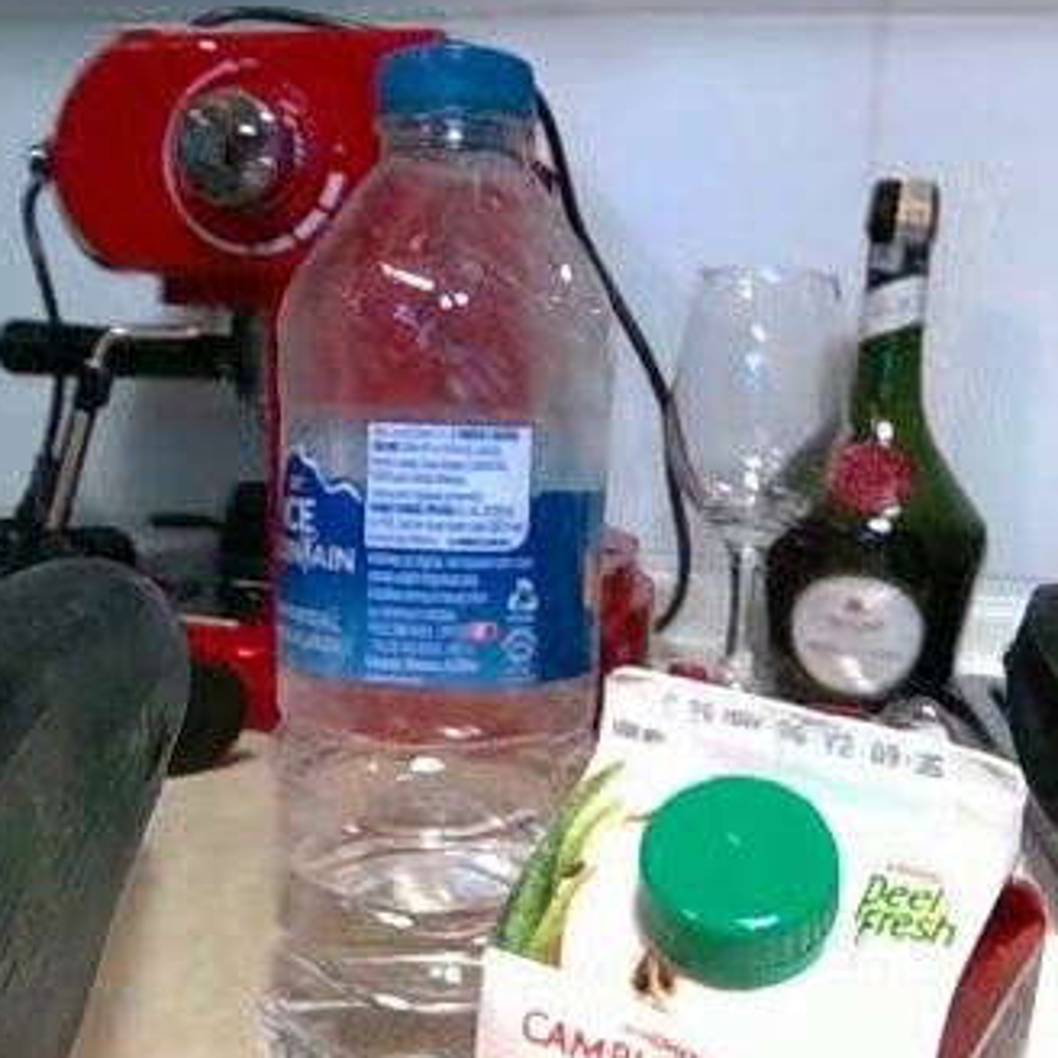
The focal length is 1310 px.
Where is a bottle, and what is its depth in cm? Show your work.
Location: (449, 320)
Edges: (278, 627), (594, 634)
Size in the image = sqrt((594 - 278)**2 + (634 - 627)**2) = 316 px
Actual size ~ 5.6 cm
Depth = focal length * actual size / size in the image = 1310 * 5.6 / 316 = 23.2 cm
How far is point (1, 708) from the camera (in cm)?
7.0
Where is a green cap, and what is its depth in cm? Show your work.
Location: (737, 853)
Edges: (740, 778), (740, 988)
Size in the image = 988 - 778 = 210 px
Actual size ~ 2.9 cm
Depth = focal length * actual size / size in the image = 1310 * 2.9 / 210 = 18.1 cm
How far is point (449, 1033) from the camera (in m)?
0.218
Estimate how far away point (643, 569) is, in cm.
65.1
